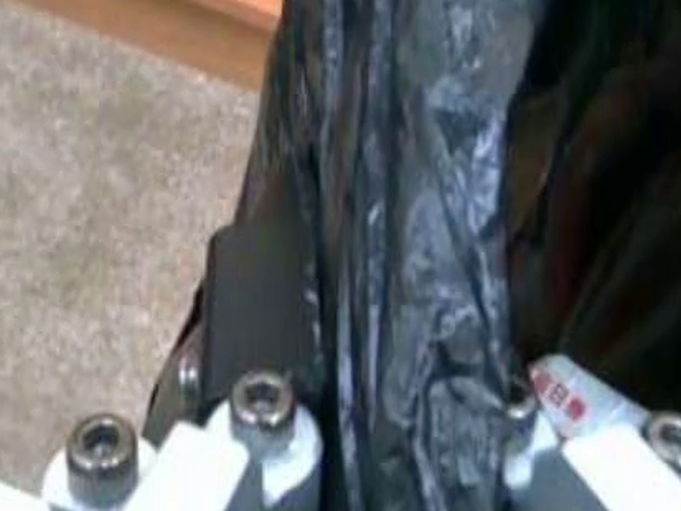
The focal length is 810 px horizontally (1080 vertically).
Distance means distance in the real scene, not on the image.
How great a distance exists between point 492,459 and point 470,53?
1.44 inches

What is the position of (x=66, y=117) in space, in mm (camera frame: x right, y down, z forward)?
(-209, -78, 589)

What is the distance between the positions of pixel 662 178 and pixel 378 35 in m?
0.133

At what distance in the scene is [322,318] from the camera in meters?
0.106

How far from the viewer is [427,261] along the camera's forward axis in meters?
0.096

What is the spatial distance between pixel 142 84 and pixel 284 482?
0.574 meters

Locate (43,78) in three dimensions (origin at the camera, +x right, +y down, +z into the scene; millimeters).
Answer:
(-233, -104, 604)

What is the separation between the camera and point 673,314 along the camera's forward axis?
22.6cm

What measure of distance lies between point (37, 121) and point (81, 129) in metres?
0.033

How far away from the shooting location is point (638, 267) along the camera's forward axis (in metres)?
0.223

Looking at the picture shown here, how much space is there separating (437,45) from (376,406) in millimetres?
34

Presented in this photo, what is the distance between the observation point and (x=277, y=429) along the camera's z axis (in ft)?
0.311

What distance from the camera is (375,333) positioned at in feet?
0.316

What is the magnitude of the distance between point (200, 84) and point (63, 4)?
12.6 centimetres

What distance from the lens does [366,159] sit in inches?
3.97

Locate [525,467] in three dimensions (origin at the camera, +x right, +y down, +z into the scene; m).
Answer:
(0.021, 0.018, 0.097)

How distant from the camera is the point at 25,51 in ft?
2.016

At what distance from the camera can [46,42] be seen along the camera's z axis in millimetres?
629
